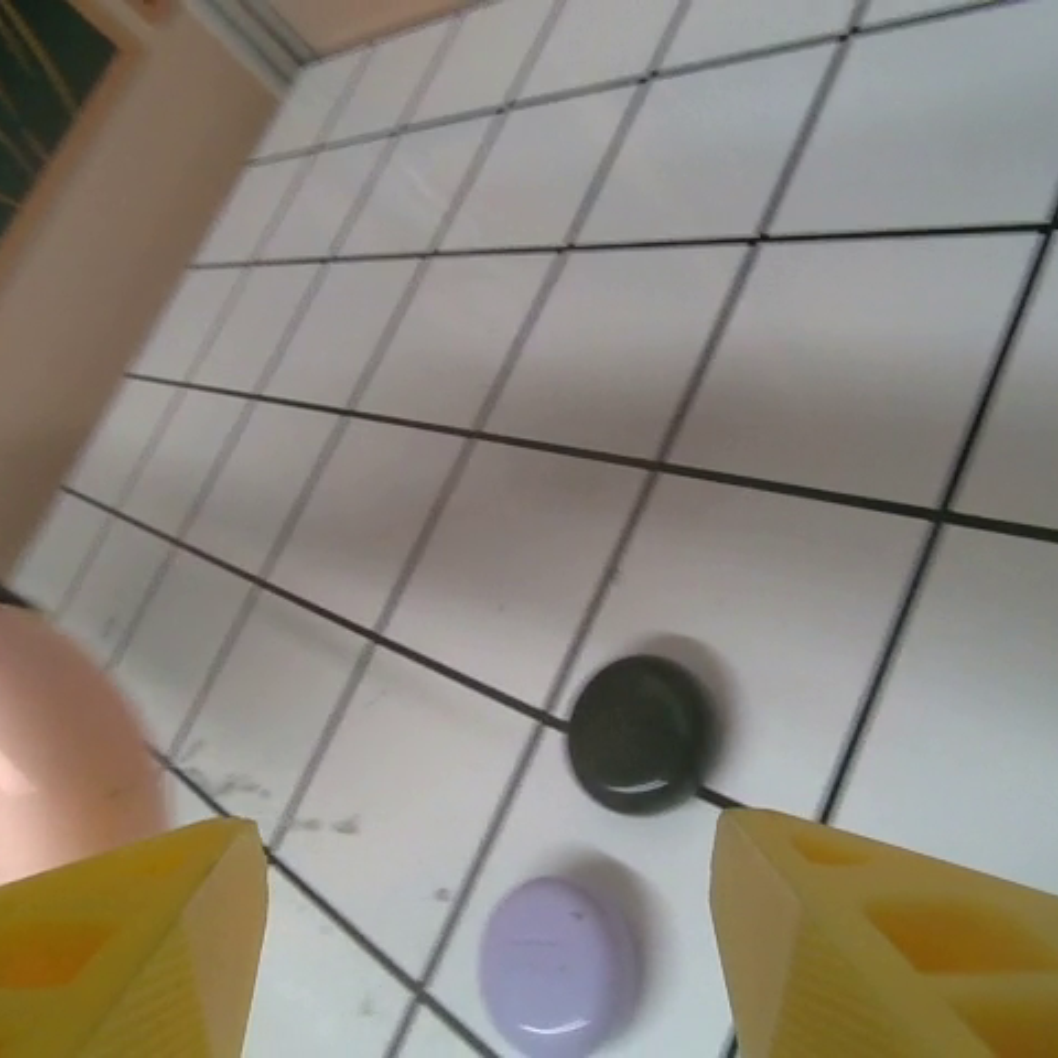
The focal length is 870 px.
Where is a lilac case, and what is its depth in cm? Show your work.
Location: (558, 962)
Edge pixels: (479, 966), (642, 966)
Apparent size = 642 - 479 = 163 px
Real size ≈ 4.9 cm
Distance = focal length · real size / apparent size = 870 · 4.9 / 163 = 26.2 cm
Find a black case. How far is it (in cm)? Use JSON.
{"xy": [644, 735], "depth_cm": 25.8}
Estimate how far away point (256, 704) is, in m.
0.408
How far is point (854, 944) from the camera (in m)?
0.063
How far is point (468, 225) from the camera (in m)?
0.467
